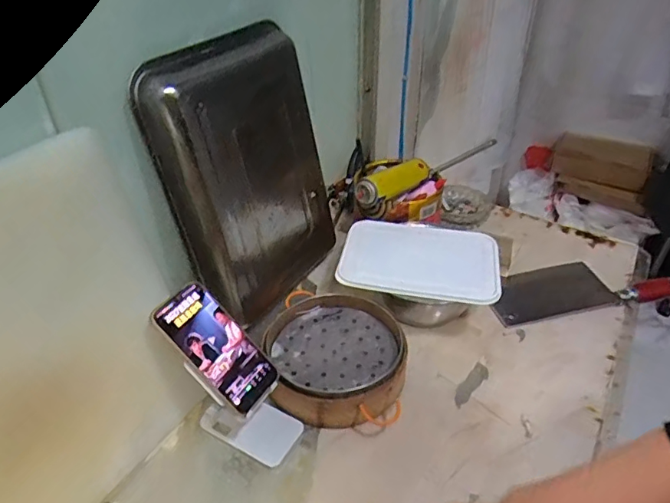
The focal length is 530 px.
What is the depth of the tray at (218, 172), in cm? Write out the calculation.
Edge pixels: (163, 54), (256, 323)
True size across the view ≈ 37.8 cm
Apparent size = sqrt((256 - 163)^2 + (323 - 54)^2) = 285 px
Depth = focal length * true size / apparent size = 530 * 37.8 / 285 = 70.3 cm
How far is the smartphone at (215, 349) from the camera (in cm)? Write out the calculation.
Edge pixels: (169, 298), (260, 403)
True size across the view ≈ 14.9 cm
Apparent size = sqrt((260 - 169)^2 + (403 - 298)^2) = 139 px
Depth = focal length * true size / apparent size = 530 * 14.9 / 139 = 56.8 cm
